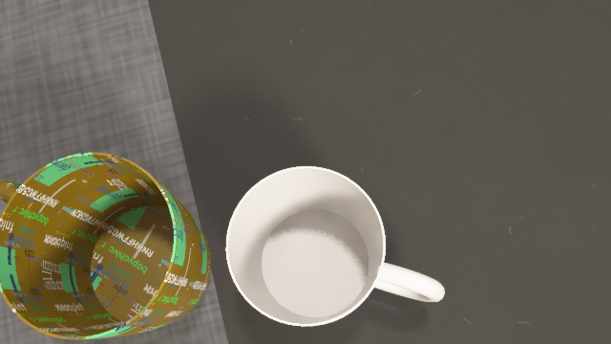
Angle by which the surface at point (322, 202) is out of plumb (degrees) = 6
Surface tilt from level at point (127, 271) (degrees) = 0
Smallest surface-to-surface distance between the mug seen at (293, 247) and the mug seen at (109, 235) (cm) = 2
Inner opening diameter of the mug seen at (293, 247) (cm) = 8
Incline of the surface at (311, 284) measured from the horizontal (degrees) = 0
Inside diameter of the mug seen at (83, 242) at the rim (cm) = 9
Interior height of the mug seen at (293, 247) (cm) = 8
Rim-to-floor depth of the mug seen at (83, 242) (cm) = 10
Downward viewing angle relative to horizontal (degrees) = 75
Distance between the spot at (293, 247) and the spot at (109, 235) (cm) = 12
